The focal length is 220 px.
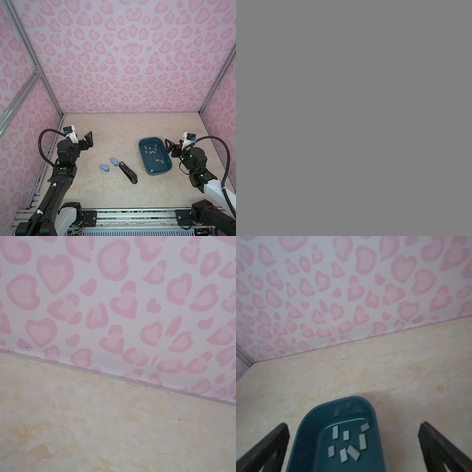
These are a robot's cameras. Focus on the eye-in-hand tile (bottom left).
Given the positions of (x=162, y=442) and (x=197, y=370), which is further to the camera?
(x=197, y=370)

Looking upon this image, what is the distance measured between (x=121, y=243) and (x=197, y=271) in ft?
0.575

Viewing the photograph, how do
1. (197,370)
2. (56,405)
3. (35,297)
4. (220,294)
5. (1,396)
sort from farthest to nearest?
(197,370) > (220,294) > (35,297) > (56,405) > (1,396)

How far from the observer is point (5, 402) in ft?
1.243

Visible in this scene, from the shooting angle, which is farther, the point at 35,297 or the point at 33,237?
the point at 35,297

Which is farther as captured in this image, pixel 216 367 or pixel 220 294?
pixel 216 367

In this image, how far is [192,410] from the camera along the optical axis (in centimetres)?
60.6

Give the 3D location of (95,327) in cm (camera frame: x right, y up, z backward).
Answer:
(-5.7, 5.7, -52.5)

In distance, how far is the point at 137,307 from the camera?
0.521m

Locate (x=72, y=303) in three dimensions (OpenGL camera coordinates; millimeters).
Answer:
(-103, 102, -485)

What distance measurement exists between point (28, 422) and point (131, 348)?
312 millimetres

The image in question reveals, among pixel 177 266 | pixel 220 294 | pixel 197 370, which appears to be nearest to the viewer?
pixel 177 266

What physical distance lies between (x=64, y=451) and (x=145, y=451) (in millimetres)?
164

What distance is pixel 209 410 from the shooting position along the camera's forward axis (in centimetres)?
64.1

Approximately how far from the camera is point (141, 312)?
53.0 centimetres

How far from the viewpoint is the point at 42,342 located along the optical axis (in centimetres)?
51.8

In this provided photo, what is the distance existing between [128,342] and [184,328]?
141 mm

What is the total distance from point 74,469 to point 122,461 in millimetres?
93

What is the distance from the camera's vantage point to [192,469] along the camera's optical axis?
1.464 ft

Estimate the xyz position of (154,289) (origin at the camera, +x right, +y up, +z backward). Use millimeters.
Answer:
(75, 130, -507)

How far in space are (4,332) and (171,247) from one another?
15.65 inches

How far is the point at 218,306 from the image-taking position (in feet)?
1.849

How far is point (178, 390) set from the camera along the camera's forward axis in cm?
67.9
